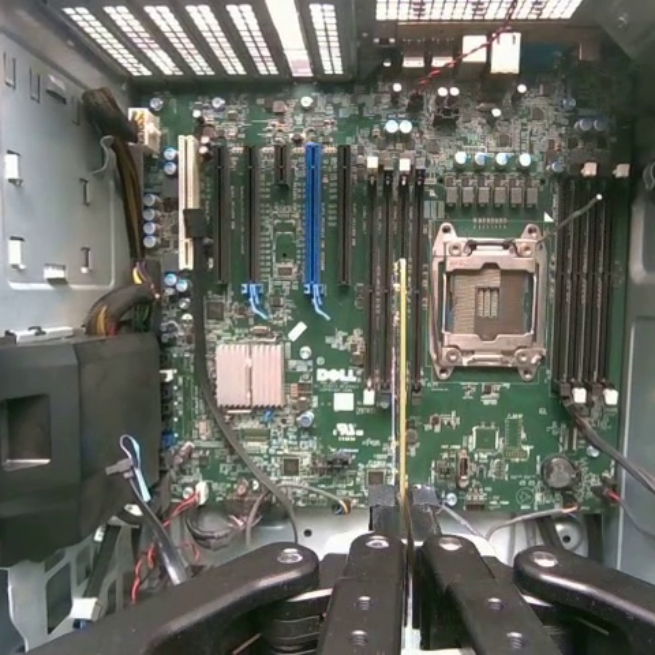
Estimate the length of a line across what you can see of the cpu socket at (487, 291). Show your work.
Real size ≈ 8.4 cm
Endpoints: (486, 365), (488, 237)
Apparent size = √((488 − 486)² + (365 − 237)²) = 128 px
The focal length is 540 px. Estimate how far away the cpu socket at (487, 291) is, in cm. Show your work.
Distance from the camera = focal length × real size ÷ apparent size = 540 × 8.4 ÷ 128 = 35.4 cm
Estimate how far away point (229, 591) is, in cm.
9.1
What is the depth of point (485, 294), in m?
0.355
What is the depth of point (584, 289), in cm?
35.3
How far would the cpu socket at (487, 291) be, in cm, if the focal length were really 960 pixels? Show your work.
Distance from the camera = focal length × real size ÷ apparent size = 960 × 8.4 ÷ 128 = 63.0 cm
